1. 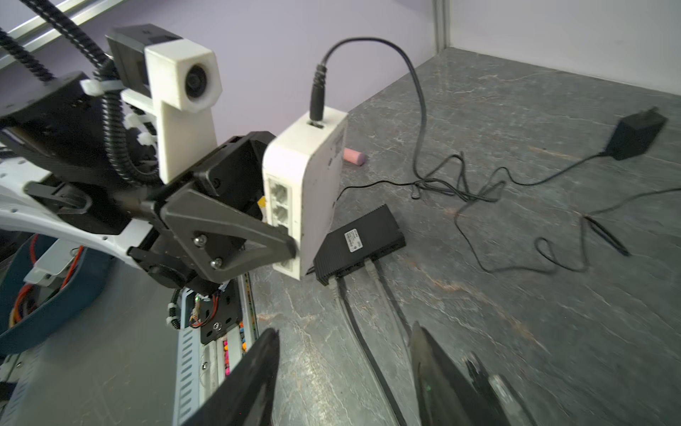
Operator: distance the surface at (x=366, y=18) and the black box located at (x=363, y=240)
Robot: 55.4 cm
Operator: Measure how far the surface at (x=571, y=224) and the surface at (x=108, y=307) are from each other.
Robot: 84.2 cm
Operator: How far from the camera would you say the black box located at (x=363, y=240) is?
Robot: 36.4 cm
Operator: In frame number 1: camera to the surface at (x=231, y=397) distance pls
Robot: 6.1 cm
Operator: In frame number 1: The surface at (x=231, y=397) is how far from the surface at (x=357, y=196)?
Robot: 40.6 cm
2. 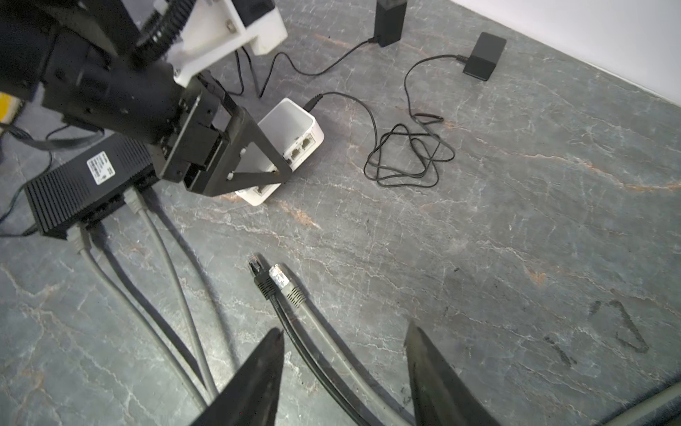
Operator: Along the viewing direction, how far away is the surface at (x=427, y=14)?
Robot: 37.7 cm
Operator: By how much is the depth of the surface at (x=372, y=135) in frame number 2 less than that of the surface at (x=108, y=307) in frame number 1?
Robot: 21.9 cm
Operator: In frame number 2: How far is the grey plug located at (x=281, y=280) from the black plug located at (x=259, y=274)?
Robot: 2.2 cm
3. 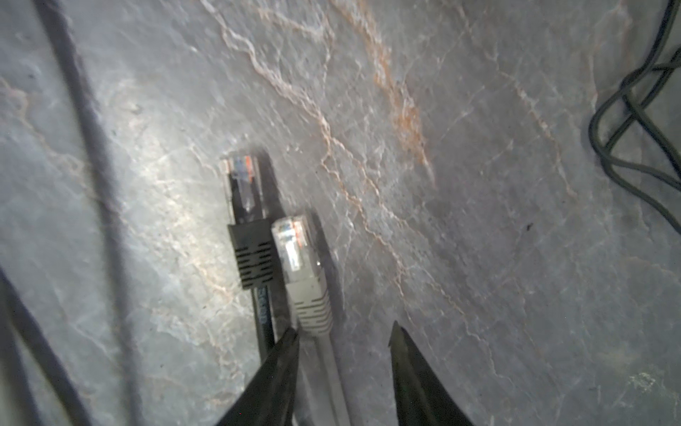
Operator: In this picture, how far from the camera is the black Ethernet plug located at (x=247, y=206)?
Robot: 7.9 cm
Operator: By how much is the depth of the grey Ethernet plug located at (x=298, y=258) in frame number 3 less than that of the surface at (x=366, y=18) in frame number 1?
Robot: 52.6 cm
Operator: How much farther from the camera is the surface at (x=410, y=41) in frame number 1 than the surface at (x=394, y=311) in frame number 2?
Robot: 46.0 cm
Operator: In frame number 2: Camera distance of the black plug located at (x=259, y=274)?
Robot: 22.9 cm
